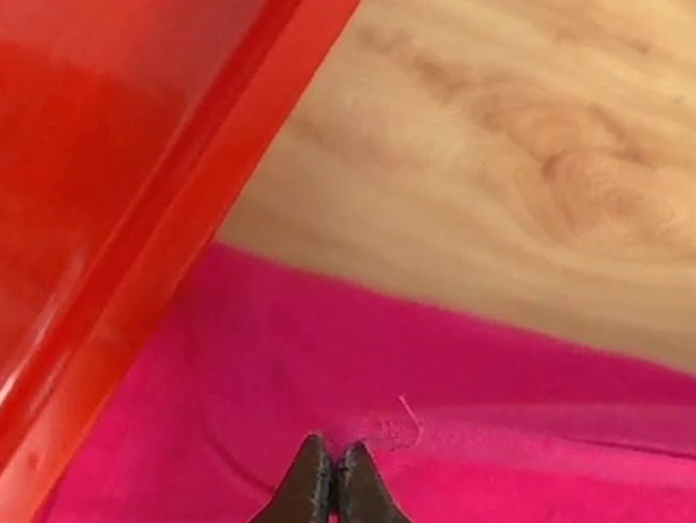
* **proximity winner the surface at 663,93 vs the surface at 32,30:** The surface at 32,30.
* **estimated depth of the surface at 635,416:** 33.2 centimeters.
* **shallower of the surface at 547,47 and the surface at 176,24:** The surface at 176,24.
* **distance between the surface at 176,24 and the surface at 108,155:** 5.0 centimeters.
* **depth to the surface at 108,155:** 27.5 centimeters.
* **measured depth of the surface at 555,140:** 32.9 centimeters.
